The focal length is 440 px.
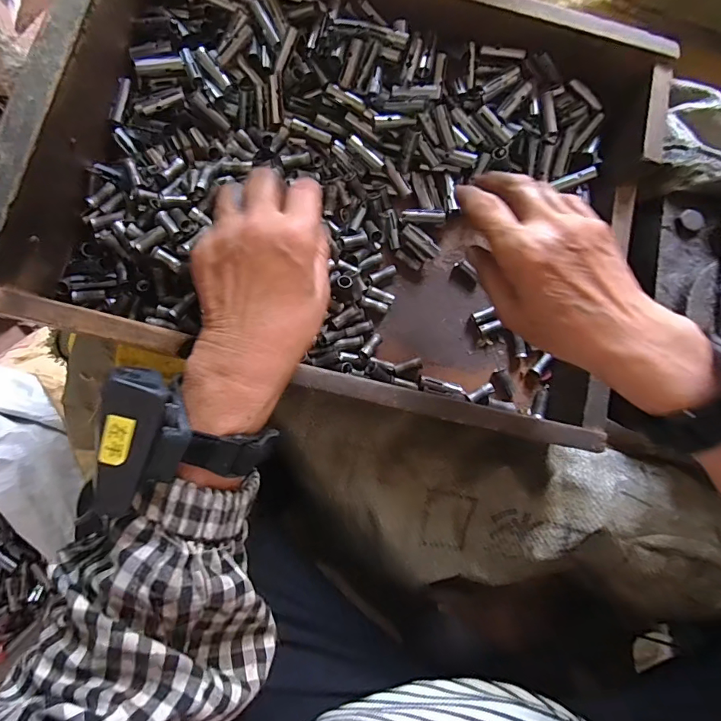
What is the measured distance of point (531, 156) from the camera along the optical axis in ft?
1.301

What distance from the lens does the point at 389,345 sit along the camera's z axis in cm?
39.5

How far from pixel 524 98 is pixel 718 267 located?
8.45 inches

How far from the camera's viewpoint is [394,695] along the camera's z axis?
34.6 centimetres

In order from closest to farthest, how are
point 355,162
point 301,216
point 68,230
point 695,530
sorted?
point 301,216
point 68,230
point 355,162
point 695,530

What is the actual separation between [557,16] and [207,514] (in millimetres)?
442

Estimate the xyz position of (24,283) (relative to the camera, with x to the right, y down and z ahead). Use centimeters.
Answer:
(-23.8, -5.5, 28.9)

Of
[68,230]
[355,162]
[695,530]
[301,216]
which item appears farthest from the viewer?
[695,530]

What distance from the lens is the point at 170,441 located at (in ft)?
0.725

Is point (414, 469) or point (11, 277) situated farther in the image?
point (414, 469)

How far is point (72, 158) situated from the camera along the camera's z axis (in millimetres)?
300

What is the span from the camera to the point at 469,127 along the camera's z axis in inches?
14.88

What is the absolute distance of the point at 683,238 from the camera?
16.02 inches

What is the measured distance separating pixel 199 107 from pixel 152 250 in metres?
0.126

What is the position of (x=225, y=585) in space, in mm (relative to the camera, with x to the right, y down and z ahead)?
(-75, 120, 248)

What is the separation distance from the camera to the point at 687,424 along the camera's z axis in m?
0.263

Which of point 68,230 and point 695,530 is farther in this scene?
point 695,530

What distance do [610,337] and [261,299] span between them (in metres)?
0.199

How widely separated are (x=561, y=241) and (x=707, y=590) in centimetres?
35.3

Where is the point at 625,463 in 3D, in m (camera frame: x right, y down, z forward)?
(0.223, 0.084, 0.413)

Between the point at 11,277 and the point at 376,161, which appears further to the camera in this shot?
the point at 376,161

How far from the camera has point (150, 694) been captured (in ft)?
0.785

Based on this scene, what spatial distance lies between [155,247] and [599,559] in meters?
0.442
